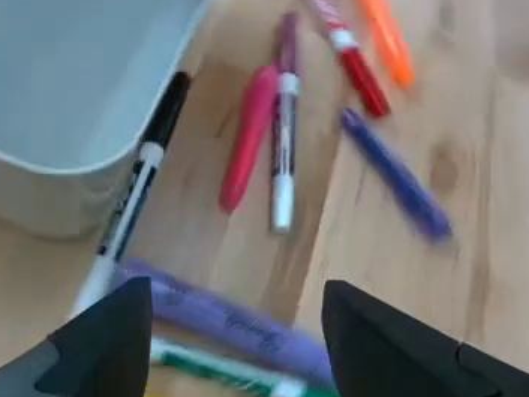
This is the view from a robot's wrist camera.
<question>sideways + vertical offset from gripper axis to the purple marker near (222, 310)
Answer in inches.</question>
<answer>0.1 left, 2.4 down</answer>
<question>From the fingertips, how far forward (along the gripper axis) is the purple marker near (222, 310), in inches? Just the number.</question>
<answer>4.0</answer>
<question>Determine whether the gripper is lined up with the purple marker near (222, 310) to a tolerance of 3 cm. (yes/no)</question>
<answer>no</answer>
